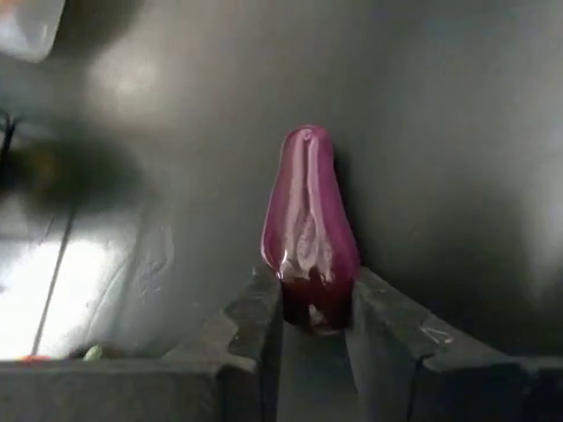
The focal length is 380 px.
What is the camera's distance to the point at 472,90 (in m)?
0.10

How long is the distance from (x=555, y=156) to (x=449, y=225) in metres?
0.03

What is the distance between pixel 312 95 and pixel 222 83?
1.41 inches

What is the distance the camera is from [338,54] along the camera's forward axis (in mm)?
119

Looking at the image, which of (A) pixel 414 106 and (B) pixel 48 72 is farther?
(B) pixel 48 72

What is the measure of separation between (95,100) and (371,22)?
119mm

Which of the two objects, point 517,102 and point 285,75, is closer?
point 517,102

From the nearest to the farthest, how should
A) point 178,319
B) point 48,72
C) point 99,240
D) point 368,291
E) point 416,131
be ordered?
point 368,291
point 416,131
point 178,319
point 99,240
point 48,72

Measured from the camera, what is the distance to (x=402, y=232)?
0.349 feet

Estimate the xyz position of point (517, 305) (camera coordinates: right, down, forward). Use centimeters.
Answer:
(5.9, 2.3, 9.4)

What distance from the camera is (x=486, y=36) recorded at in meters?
0.10

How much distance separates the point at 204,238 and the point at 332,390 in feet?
0.21

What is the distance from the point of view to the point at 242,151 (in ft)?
0.43

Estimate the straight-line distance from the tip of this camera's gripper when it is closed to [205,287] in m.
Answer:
0.04

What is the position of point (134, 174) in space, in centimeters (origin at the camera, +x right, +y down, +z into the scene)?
(-5.9, -1.5, 15.1)

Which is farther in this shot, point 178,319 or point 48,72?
point 48,72

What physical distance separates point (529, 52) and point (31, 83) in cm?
20.8

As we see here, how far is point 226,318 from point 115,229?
0.331ft

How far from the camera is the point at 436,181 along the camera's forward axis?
10.4cm

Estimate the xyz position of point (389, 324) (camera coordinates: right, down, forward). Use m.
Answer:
(0.020, 0.021, 0.071)

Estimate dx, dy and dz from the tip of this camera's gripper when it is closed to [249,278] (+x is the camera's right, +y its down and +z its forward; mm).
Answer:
(-20, 2, 16)

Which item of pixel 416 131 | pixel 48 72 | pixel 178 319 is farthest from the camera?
pixel 48 72

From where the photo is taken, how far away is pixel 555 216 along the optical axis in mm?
92

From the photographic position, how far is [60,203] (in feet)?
0.56

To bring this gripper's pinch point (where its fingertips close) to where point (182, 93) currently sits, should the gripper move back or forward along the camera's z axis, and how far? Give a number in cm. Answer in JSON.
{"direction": "forward", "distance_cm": 3.5}

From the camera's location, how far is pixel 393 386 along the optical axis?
0.228ft

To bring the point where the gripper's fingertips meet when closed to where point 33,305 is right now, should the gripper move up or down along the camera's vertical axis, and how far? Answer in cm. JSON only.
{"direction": "down", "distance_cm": 2.3}
